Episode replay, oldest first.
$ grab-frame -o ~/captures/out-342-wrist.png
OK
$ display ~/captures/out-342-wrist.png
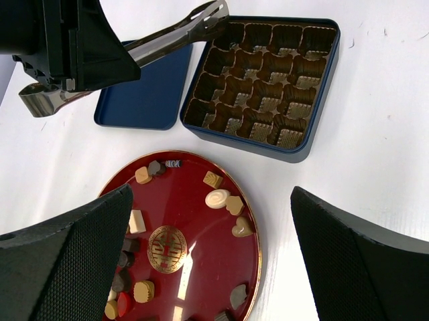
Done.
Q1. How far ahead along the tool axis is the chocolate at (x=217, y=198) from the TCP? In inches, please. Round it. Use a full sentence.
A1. Along the tool axis, the chocolate at (x=217, y=198) sits beyond the tool tip by 5 in.

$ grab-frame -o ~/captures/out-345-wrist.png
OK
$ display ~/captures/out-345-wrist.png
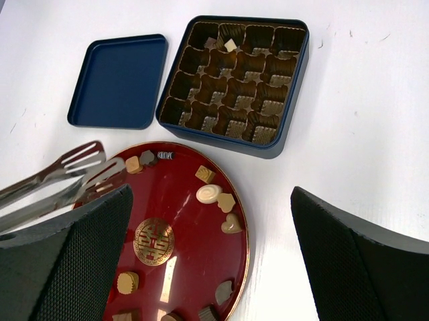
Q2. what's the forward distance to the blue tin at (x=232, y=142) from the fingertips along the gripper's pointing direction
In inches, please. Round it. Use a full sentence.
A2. To be level with the blue tin at (x=232, y=142), the gripper must still advance 6 in.

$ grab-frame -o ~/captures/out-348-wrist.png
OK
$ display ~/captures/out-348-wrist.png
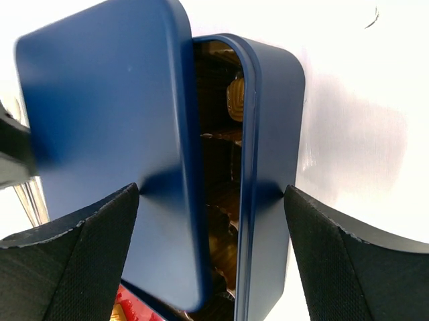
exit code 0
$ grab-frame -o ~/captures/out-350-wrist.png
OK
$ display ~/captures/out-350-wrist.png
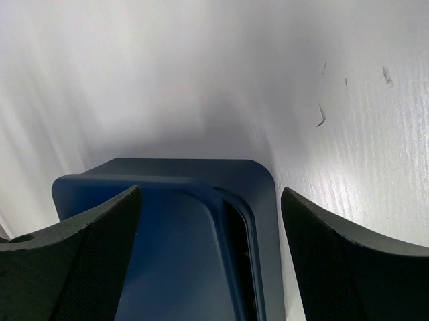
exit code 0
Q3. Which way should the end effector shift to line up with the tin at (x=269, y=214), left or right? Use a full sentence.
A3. In this image, the tin at (x=269, y=214) sits on the gripper's right.

